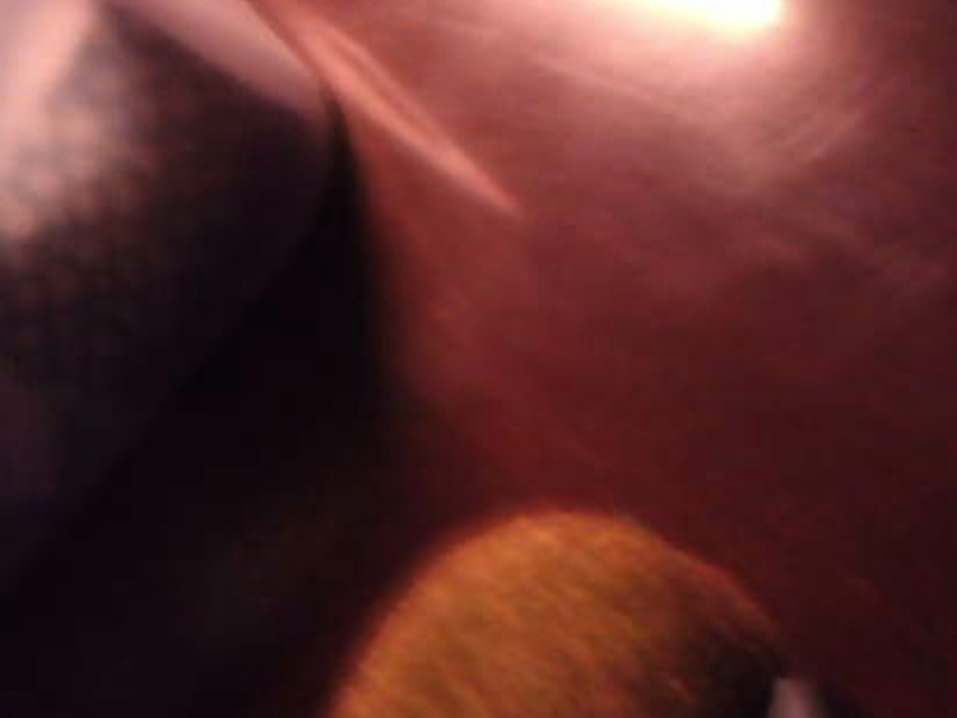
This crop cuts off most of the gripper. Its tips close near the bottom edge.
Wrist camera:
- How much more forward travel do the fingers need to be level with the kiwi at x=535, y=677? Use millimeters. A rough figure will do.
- About 13 mm
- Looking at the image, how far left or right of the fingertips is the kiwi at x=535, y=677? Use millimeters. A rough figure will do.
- Right by 15 mm
